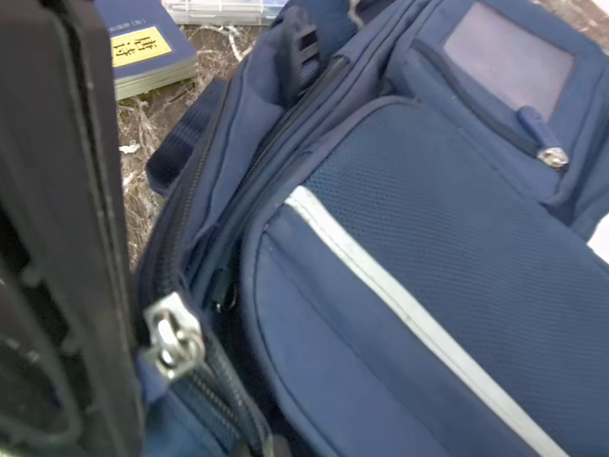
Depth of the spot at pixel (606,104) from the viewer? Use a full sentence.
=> The distance between the lens and the spot at pixel (606,104) is 29.7 cm.
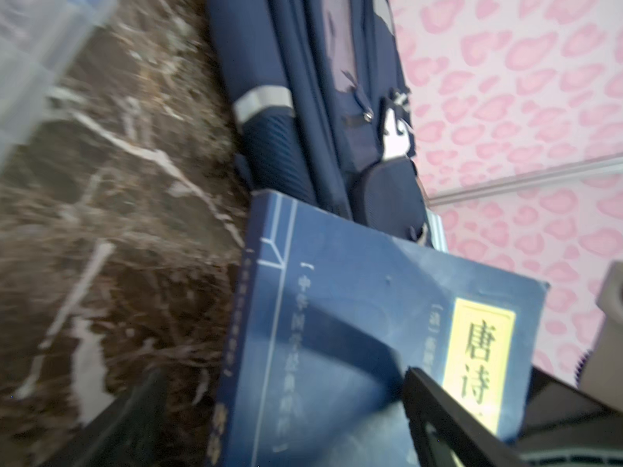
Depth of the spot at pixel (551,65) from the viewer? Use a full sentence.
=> The distance between the lens and the spot at pixel (551,65) is 56.2 cm.
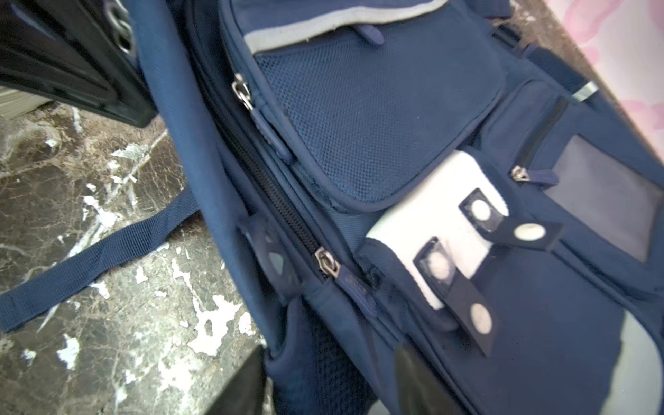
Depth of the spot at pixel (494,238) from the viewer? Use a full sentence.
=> The distance between the lens and the spot at pixel (494,238) is 14.3 cm.
